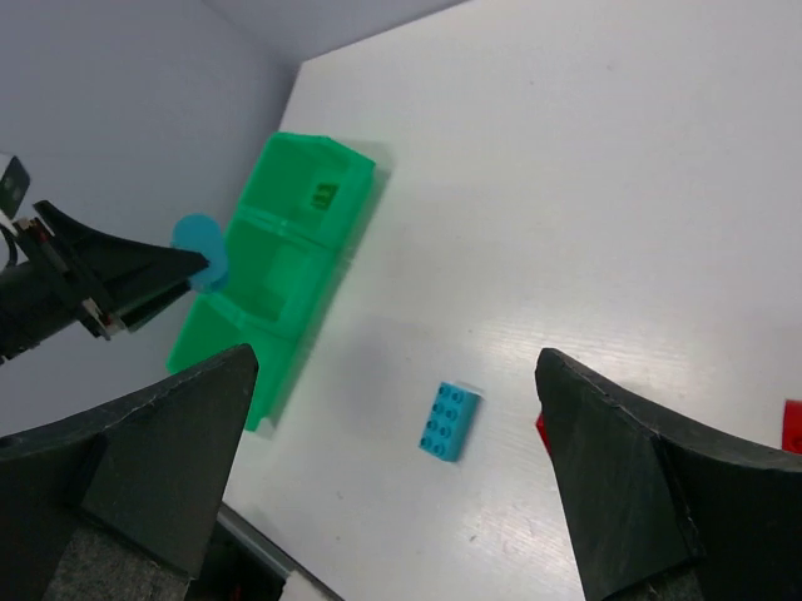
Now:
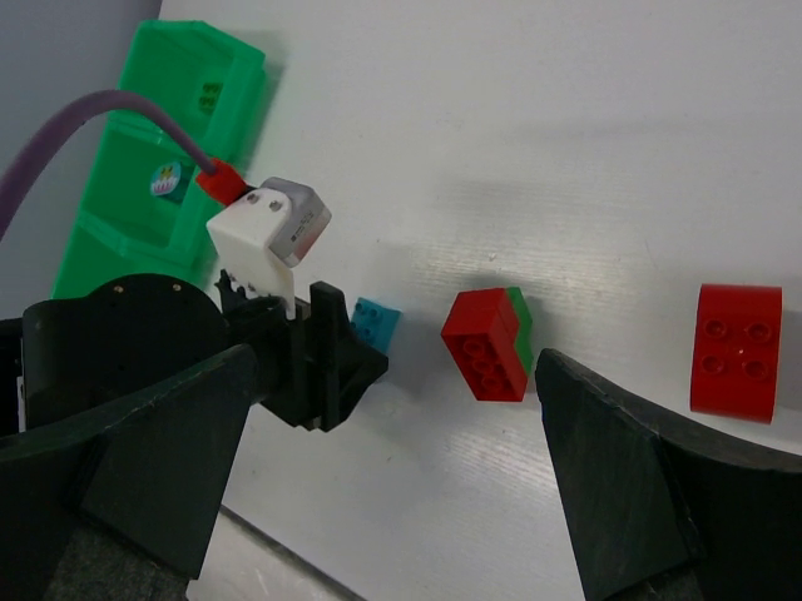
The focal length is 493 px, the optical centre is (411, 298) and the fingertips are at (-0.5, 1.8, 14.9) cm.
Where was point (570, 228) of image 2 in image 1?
[655, 334]
